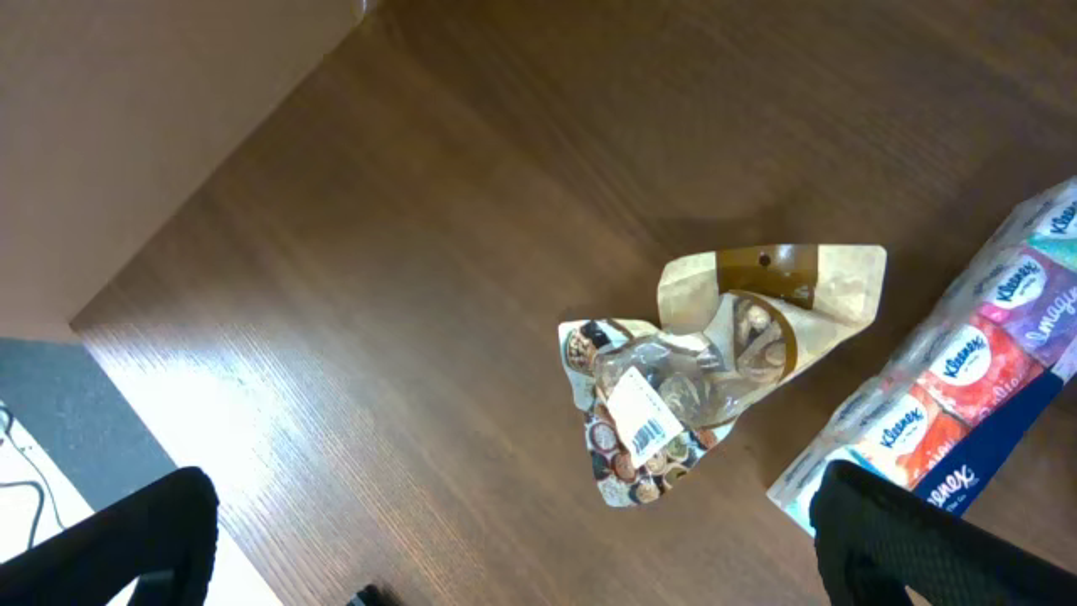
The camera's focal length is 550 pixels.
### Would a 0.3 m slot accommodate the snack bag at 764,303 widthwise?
yep

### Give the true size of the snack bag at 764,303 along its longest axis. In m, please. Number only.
0.205

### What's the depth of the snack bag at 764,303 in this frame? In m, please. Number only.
0.350

